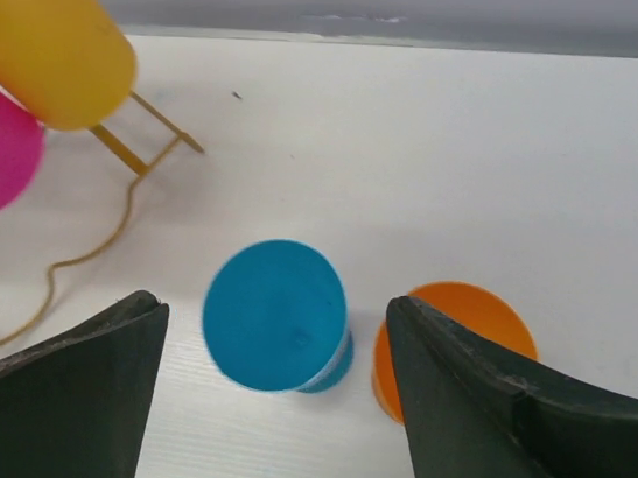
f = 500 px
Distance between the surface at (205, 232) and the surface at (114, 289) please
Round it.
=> Roughly 10cm in a straight line.
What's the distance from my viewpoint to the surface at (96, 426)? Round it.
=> 9cm.
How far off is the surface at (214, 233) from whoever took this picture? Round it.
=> Somewhere near 47cm.
